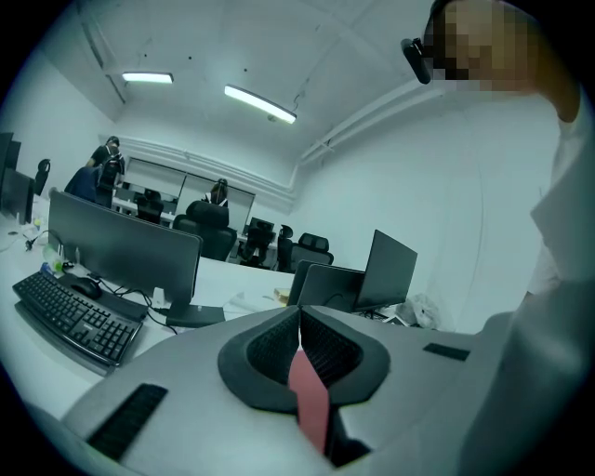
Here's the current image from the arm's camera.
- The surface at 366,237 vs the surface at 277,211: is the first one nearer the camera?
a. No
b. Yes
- b
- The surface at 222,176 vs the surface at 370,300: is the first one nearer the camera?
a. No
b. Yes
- a
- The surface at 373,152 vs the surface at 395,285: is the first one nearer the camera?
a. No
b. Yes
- a
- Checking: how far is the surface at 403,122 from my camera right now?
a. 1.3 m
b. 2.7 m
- a
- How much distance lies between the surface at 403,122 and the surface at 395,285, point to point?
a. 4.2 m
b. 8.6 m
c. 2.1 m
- c
